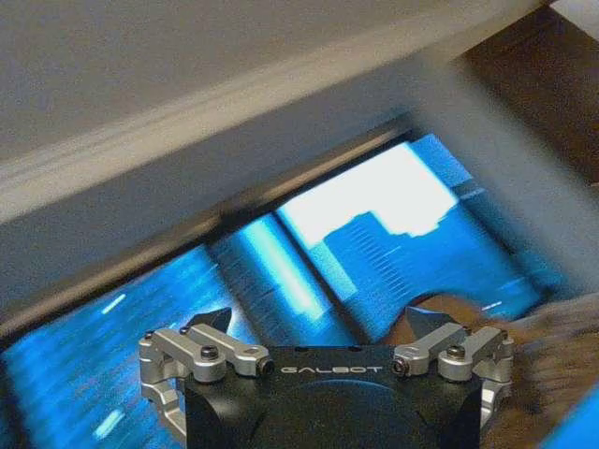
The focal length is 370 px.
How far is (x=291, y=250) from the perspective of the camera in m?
2.079

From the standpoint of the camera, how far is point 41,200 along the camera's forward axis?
131.8 centimetres

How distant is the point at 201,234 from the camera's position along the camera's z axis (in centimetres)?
202.0

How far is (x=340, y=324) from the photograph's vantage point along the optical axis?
1.962 m

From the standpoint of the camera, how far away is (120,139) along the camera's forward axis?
1438mm
